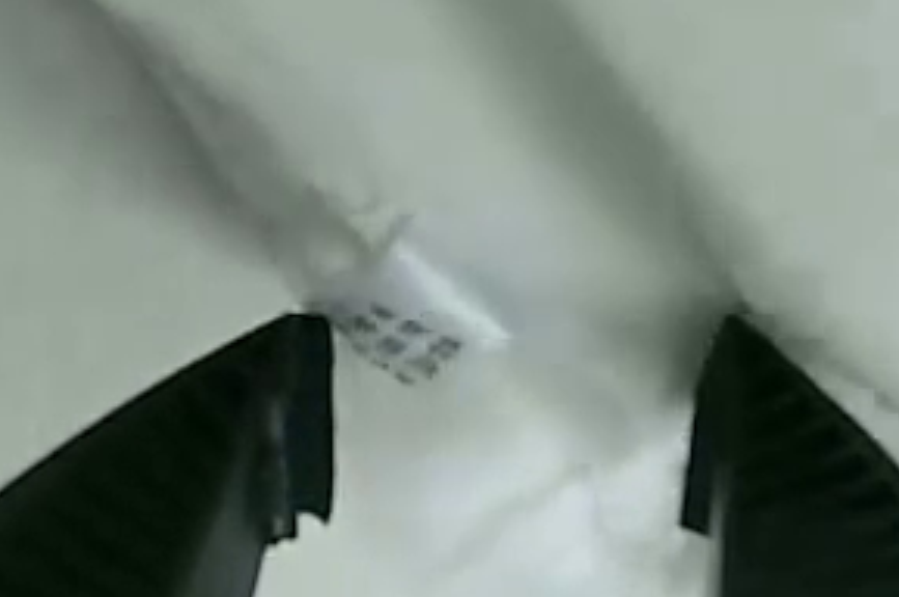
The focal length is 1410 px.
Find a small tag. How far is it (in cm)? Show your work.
Position in the image: (399, 312)
Opposite edges: (368, 358), (452, 280)
Size in pixels = √((452 - 368)² + (358 - 280)²) = 115 px
Actual size ≈ 1.2 cm
Distance from the camera = focal length · actual size / size in pixels = 1410 · 1.2 / 115 = 14.7 cm
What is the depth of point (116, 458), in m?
0.111
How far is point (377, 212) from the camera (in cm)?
13.2
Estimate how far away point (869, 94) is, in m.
0.126
